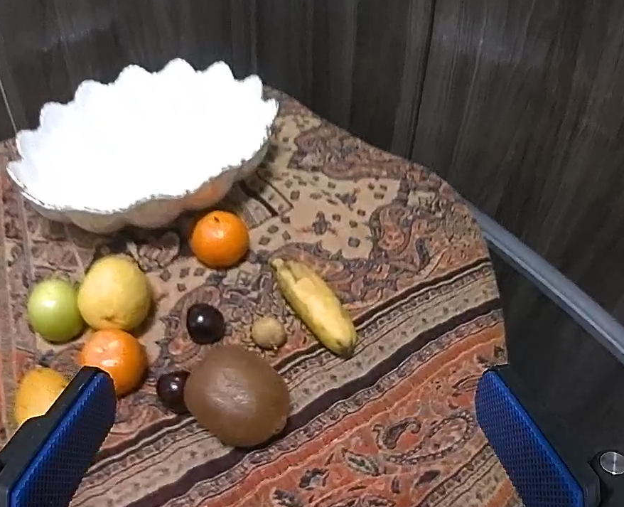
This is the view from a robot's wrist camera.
**Question:** Not the pixel distance, the real one: how far is the surface at column 322, row 79 from the brown kiwi-like fruit at column 246, row 395? Use a full sentence.
**Answer:** The real-world distance between the surface at column 322, row 79 and the brown kiwi-like fruit at column 246, row 395 is approximately 51.0 cm.

**Question:** In this image, which is closer: the brown kiwi-like fruit at column 246, row 395 or the surface at column 563, row 232? Use a full sentence.
**Answer:** Of the brown kiwi-like fruit at column 246, row 395 and the surface at column 563, row 232, the camera is closer to the brown kiwi-like fruit at column 246, row 395.

**Question:** depth from camera for the white scalloped bowl at column 146, row 148
Use a full sentence.
**Answer:** The white scalloped bowl at column 146, row 148 sits 47.3 cm from the camera.

**Question:** How far does the surface at column 454, row 215 lie from the point of view of this shot? Use a full sentence.
**Answer:** From the viewpoint of this photo, the surface at column 454, row 215 is 41.5 cm away.

**Question:** How far is the white scalloped bowl at column 146, row 148 away from the surface at column 429, row 77? Use a full sentence.
**Answer:** From the white scalloped bowl at column 146, row 148 to the surface at column 429, row 77 it is 33.9 cm.

**Question:** How much distance separates the camera from the surface at column 499, row 169? Use a full sentence.
**Answer:** Along the camera's viewing axis, the surface at column 499, row 169 is 44.3 cm out.

